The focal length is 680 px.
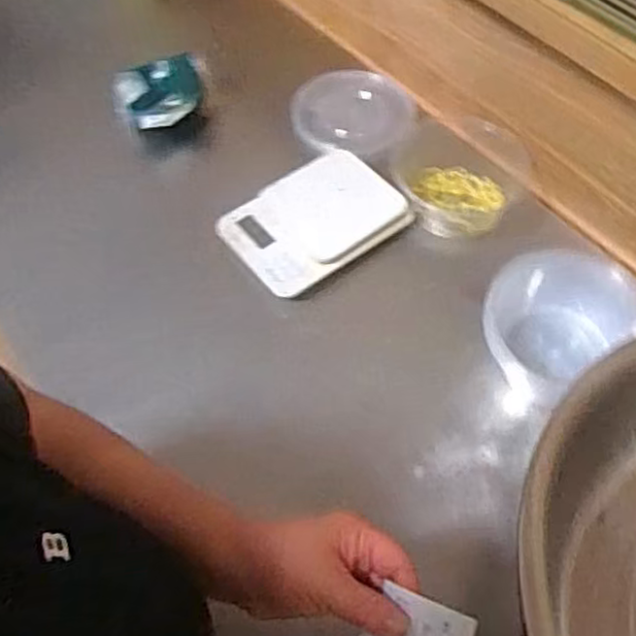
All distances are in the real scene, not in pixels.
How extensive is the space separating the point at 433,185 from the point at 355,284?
0.547ft

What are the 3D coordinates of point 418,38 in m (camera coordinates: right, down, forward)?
(0.137, -0.379, 0.881)

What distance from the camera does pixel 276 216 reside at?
0.82 metres

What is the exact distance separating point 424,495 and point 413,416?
0.09 metres

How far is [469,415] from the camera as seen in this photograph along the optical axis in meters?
0.71

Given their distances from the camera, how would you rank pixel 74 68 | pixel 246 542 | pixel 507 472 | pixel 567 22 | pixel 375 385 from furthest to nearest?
pixel 74 68
pixel 375 385
pixel 507 472
pixel 567 22
pixel 246 542

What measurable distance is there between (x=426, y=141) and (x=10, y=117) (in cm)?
85.6

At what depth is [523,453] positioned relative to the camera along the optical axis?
67.1 centimetres

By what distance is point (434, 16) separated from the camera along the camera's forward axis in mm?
830

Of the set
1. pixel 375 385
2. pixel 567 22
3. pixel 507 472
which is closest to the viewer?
pixel 567 22

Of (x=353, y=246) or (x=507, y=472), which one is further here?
(x=353, y=246)

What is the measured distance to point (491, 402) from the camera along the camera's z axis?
712 millimetres

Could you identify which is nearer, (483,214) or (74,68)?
(483,214)

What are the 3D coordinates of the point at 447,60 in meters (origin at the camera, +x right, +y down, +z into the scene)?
(0.171, -0.341, 0.860)

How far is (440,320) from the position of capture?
779 millimetres

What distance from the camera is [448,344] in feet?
2.50

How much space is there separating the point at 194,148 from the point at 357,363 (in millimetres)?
396

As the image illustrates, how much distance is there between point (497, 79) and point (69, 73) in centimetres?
87.1

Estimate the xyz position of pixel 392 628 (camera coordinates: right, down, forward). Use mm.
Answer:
(47, 183, 420)

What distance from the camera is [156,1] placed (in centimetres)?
124.5

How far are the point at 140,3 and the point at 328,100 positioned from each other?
510 mm

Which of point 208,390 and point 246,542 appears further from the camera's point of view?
point 208,390

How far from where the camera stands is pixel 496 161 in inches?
34.70
